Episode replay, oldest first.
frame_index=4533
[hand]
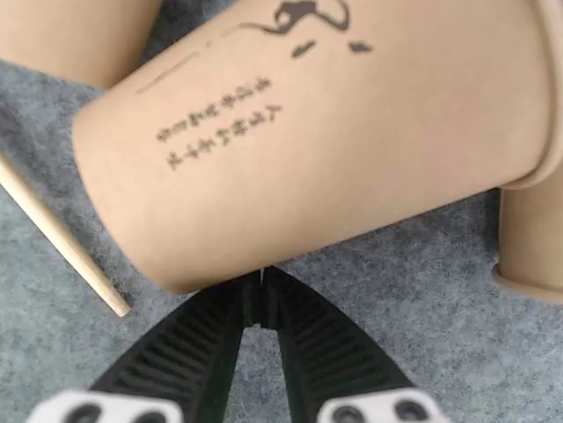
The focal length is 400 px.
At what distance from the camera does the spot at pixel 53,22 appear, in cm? Approx. 8.6 centimeters.
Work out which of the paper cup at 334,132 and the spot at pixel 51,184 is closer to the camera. The paper cup at 334,132.
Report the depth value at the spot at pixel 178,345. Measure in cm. Approx. 9.0 centimeters.
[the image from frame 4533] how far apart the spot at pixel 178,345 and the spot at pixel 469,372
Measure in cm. Approx. 11.5 centimeters.
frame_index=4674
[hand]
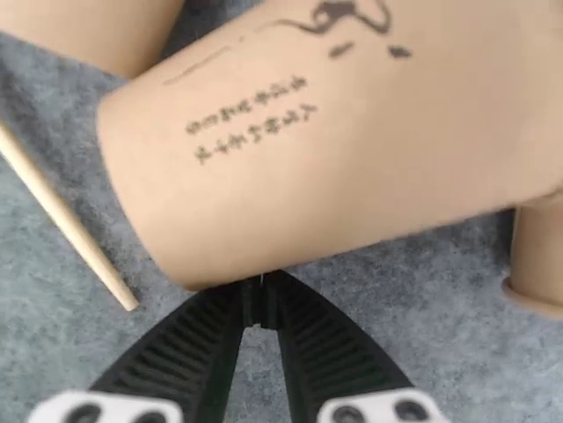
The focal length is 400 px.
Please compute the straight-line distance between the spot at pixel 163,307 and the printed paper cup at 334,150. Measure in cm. Approx. 8.5 centimeters.
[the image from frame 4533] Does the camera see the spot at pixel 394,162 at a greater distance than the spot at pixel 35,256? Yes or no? No.
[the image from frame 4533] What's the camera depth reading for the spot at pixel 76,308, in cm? Approx. 13.1 centimeters.
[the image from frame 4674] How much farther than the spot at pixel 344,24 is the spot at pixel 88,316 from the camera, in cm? Approx. 5.5 centimeters.
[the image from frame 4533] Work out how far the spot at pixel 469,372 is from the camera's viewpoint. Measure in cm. Approx. 15.0 centimeters.
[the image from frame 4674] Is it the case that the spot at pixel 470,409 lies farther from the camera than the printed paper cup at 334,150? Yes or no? Yes.
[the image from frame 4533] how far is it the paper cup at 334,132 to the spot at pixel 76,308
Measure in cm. Approx. 10.5 centimeters.
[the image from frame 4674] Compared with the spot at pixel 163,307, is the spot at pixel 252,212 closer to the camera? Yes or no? Yes.
